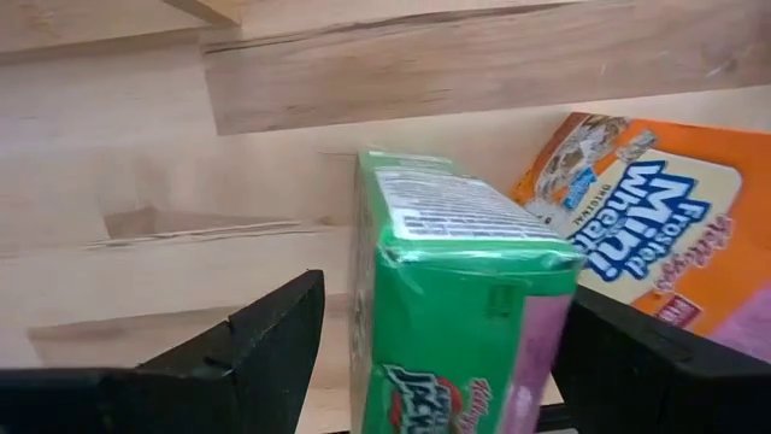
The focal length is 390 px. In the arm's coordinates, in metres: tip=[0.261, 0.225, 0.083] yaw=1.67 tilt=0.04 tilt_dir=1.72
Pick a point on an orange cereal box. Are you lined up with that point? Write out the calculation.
Orange cereal box: at (646, 188)
Going straight down, the gripper lands at: (429, 283)
Error right in the image ≈ 0.070 m
Error up in the image ≈ 0.021 m
Image right, in the arm's axes = (cos(yaw), sin(yaw)) = (cos(1.67), sin(1.67)) = (-0.099, 0.995)
Image up, in the arm's axes = (-sin(yaw), cos(yaw)) = (-0.995, -0.099)
Move = error right × image right + error up × image up = 0.070 × (-0.099, 0.995) + 0.021 × (-0.995, -0.099) = (-0.028, 0.068) m
New position = tip + move = (0.261, 0.225) + (-0.028, 0.068) = (0.233, 0.293) m
Distance to move = √((-0.028)² + 0.068²) = 0.074 m
Lined up (within 0.02 m)? 0.074 ≥ 0.02, so no
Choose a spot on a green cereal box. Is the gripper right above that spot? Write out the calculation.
Green cereal box: at (464, 275)
Going straight down, the gripper lands at: (429, 283)
Error right in the image ≈ 0.001 m
Error up in the image ≈ 0.021 m
Image right, in the arm's axes = (cos(yaw), sin(yaw)) = (cos(1.67), sin(1.67)) = (-0.099, 0.995)
Image up, in the arm's axes = (-sin(yaw), cos(yaw)) = (-0.995, -0.099)
Move = error right × image right + error up × image up = 0.001 × (-0.099, 0.995) + 0.021 × (-0.995, -0.099) = (-0.021, -0.001) m
New position = tip + move = (0.261, 0.225) + (-0.021, -0.001) = (0.240, 0.224) m
Distance to move = √((-0.021)² + (-0.001)²) = 0.021 m
Lined up (within 0.02 m)? 0.021 ≥ 0.02, so no
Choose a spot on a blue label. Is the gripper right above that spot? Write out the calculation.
Blue label: at (646, 215)
Going straight down, the gripper lands at: (429, 283)
Error right in the image ≈ 0.067 m
Error up in the image ≈ 0.014 m
Image right, in the arm's axes = (cos(yaw), sin(yaw)) = (cos(1.67), sin(1.67)) = (-0.099, 0.995)
Image up, in the arm's axes = (-sin(yaw), cos(yaw)) = (-0.995, -0.099)
Move = error right × image right + error up × image up = 0.067 × (-0.099, 0.995) + 0.014 × (-0.995, -0.099) = (-0.021, 0.065) m
New position = tip + move = (0.261, 0.225) + (-0.021, 0.065) = (0.240, 0.290) m
Distance to move = √((-0.021)² + 0.065²) = 0.068 m
Lined up (within 0.02 m)? 0.068 ≥ 0.02, so no
